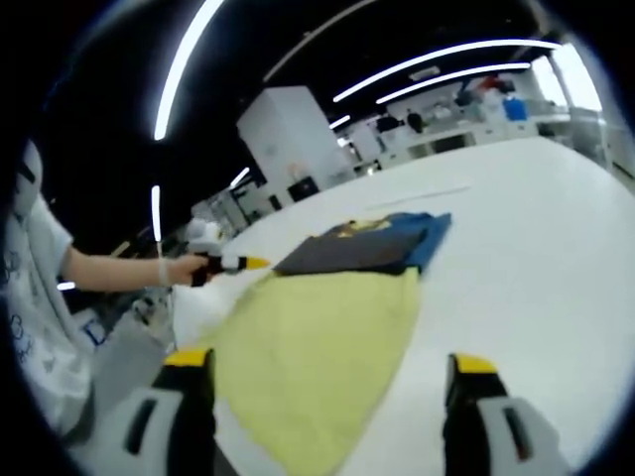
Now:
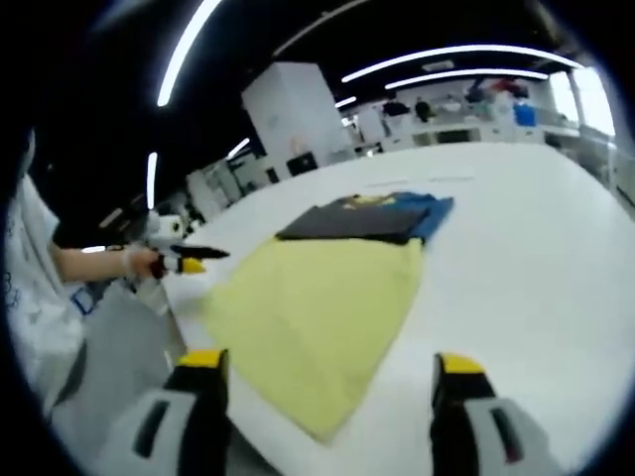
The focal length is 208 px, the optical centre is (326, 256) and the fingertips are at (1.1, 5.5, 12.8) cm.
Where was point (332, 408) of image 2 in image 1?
[324, 455]
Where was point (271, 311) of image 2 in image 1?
[264, 357]
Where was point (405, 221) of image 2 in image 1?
[401, 247]
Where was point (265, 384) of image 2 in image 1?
[258, 430]
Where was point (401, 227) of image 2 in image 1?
[397, 255]
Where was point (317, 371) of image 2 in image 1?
[308, 420]
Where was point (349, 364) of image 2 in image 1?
[343, 412]
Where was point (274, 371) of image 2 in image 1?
[267, 418]
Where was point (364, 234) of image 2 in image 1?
[359, 266]
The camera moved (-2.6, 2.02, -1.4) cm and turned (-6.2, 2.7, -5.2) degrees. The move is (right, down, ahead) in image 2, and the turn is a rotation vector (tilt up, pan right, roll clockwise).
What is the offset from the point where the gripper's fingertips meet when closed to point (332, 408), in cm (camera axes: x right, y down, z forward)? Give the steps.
Same point in image 1: (324, 455)
Lens distortion: too large to triangulate
Depth ≈ 12.9 cm
Right of the camera ≈ 0.4 cm
Down from the camera ≈ 11.8 cm
Offset = (right, down, depth) - fingertips = (0.4, 11.8, 12.9) - (1.1, 5.5, 12.8) = (-0.7, 6.3, 0.1) cm
Would closing now pinch that exact spot? no
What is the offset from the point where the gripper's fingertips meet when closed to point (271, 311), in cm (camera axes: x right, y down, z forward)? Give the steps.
Same point in image 1: (264, 357)
Lens distortion: too large to triangulate
Depth ≈ 25.9 cm
Right of the camera ≈ -7.3 cm
Down from the camera ≈ 7.3 cm
Offset = (right, down, depth) - fingertips = (-7.3, 7.3, 25.9) - (1.1, 5.5, 12.8) = (-8.4, 1.8, 13.1) cm
Would closing now pinch that exact spot? no
